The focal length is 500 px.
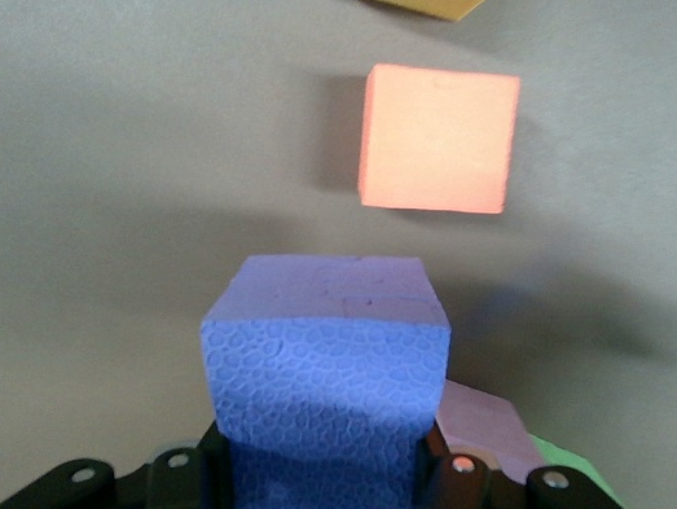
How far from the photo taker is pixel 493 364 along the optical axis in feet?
1.01

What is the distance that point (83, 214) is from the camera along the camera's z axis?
0.28 metres

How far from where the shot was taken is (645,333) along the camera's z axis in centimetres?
30.4

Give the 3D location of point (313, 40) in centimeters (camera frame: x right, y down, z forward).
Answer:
(-1.3, -11.0, 25.7)

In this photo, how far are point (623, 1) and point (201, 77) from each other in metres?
0.23

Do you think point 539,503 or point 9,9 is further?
point 9,9

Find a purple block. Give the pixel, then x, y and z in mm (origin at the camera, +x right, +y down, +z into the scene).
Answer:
[325, 371], at (-3, 28, 120)

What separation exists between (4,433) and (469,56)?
13.78 inches

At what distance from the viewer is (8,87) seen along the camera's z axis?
0.860 ft

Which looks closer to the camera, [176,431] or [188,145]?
[188,145]

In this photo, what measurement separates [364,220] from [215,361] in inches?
6.88

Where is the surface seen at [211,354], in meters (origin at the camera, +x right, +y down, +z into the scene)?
(-0.030, 0.023, 0.119)

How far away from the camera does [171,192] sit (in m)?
0.28

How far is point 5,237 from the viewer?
28.3 centimetres

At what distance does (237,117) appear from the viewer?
0.27 meters

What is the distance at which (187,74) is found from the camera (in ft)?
0.86

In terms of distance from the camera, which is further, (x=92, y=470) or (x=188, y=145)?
(x=188, y=145)

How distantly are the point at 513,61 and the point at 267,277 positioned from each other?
0.20m
